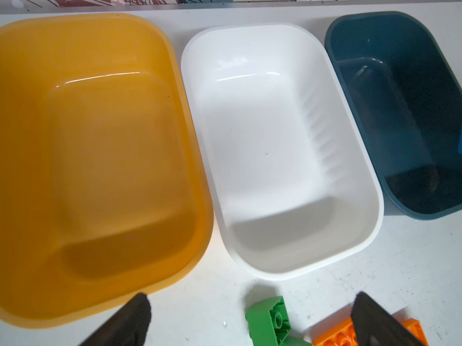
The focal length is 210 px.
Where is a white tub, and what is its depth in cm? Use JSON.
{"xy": [275, 129], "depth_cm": 27.5}
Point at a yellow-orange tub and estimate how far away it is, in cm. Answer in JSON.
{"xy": [16, 96], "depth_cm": 20.1}
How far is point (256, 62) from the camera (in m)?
0.271
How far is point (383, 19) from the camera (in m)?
0.277
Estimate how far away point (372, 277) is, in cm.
25.6
